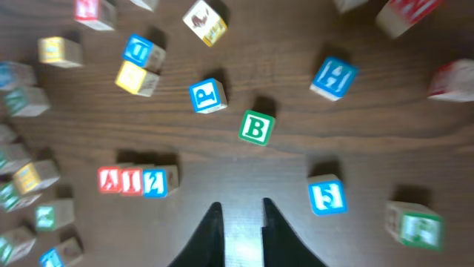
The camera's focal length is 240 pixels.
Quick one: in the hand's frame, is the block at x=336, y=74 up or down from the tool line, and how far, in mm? 29 millimeters up
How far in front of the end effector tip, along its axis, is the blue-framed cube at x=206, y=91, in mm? approx. 170 millimeters
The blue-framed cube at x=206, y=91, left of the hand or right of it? left
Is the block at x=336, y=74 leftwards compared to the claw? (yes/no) no
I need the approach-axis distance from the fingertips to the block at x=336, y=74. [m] approx. 0.149 meters
